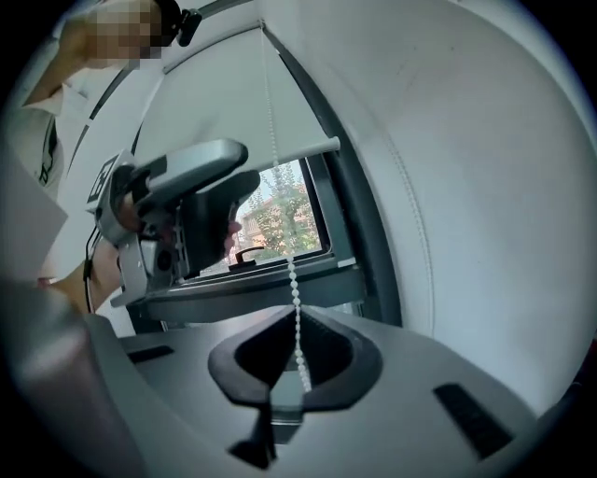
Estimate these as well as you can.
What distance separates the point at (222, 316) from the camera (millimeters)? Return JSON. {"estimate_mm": 267}
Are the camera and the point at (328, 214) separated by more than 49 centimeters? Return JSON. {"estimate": false}
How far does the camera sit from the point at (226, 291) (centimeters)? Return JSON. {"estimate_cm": 26.2}
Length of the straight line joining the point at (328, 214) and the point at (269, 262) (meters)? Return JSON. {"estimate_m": 0.320}
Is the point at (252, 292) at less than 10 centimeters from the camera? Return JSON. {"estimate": false}
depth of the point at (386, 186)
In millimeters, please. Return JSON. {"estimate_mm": 164}
